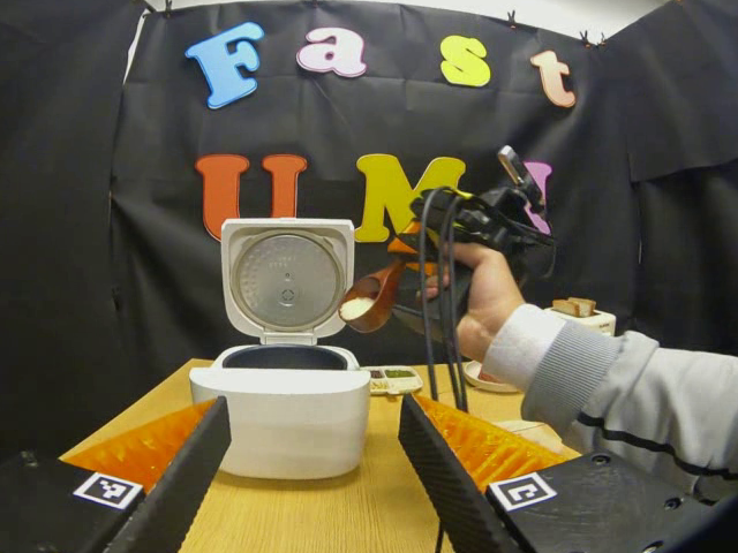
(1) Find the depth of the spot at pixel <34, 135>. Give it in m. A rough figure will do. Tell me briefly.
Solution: 0.55m or so.
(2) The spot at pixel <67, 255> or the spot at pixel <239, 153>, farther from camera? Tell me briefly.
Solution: Probably the spot at pixel <239, 153>.
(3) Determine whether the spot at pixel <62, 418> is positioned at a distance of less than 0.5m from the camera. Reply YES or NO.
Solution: NO.
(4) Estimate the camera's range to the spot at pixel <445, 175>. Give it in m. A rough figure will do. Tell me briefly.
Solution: 1.09m, roughly.
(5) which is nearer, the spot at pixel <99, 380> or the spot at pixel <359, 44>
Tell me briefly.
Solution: The spot at pixel <99, 380> is the nearer one.
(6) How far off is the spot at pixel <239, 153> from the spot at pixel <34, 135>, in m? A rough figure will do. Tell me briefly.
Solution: About 0.62m.
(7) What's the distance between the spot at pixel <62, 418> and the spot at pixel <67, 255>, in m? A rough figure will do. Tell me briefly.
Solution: I get 0.52m.
